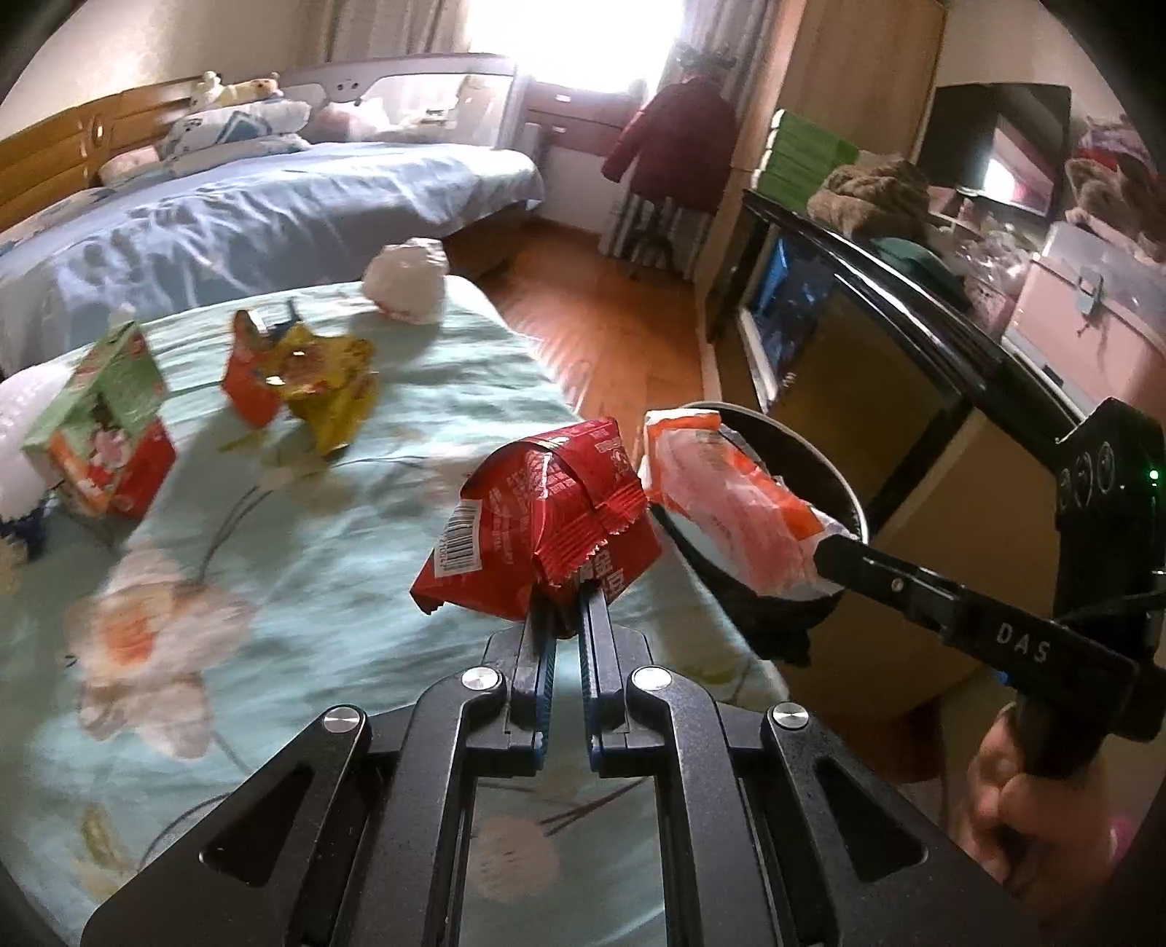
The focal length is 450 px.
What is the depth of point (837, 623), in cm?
45.2
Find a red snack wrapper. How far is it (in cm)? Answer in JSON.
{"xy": [552, 511], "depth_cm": 11.0}
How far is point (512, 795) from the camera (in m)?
0.12
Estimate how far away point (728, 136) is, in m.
1.50
